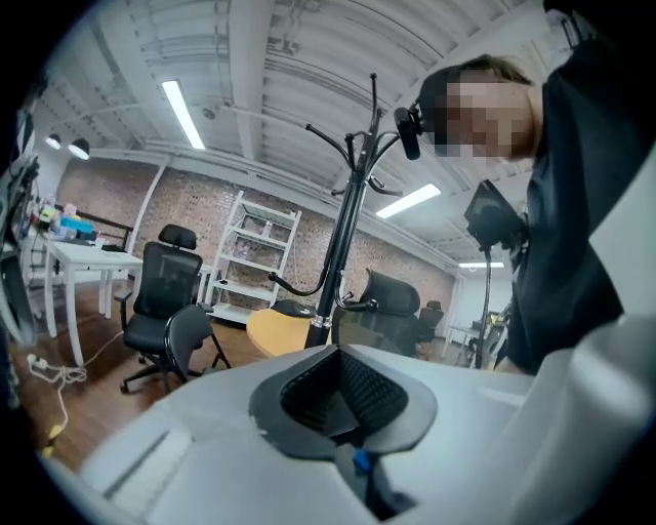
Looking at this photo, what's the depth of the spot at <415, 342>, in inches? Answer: 27.2 in.
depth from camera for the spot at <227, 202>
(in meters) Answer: 2.338 m.
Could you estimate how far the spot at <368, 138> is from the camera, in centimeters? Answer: 38.1 cm.
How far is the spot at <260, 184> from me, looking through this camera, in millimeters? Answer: 2556 mm.
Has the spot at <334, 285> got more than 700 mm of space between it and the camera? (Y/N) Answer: N.
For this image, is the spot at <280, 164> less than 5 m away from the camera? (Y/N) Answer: Y.
